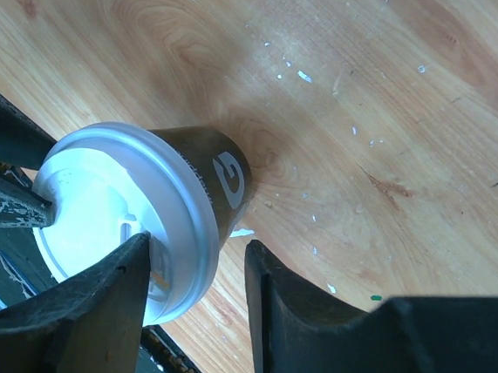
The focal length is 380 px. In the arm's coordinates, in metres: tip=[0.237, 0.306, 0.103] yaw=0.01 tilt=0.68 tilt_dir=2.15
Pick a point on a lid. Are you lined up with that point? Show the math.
Lid: pixel (107, 192)
Where the gripper would land if it went straight down: (196, 243)
Gap right in the image ≈ -0.030 m
Gap up in the image ≈ 0.022 m
Image right, in the arm's axes = (cos(yaw), sin(yaw)) = (cos(0.01), sin(0.01)) = (1.000, 0.010)
Image up, in the arm's axes = (-sin(yaw), cos(yaw)) = (-0.010, 1.000)
Move = gap right · image right + gap up · image up = -0.030 · (1.000, 0.010) + 0.022 · (-0.010, 1.000) = (-0.030, 0.022) m
New position = tip + move = (0.237, 0.306) + (-0.030, 0.022) = (0.207, 0.328) m
Distance to move = √((-0.030)² + 0.022²) = 0.037 m
Lined up (within 0.02 m)? 0.037 ≥ 0.02, so no
